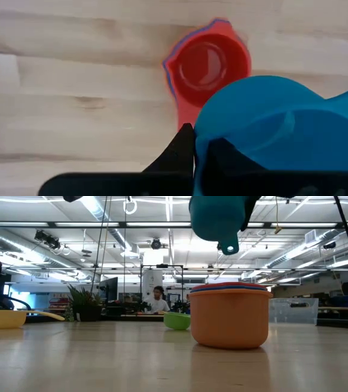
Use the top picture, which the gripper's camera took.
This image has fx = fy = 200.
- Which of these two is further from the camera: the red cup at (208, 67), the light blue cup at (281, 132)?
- Probably the red cup.
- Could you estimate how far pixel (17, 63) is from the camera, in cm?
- 22.7 centimetres or so.
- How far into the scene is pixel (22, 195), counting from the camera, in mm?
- Somewhere near 282 millimetres.
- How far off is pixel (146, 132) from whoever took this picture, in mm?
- 264 millimetres, roughly.
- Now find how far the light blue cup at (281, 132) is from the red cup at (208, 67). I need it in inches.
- Looks like 4.8 inches.
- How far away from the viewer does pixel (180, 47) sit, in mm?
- I'd say 212 millimetres.
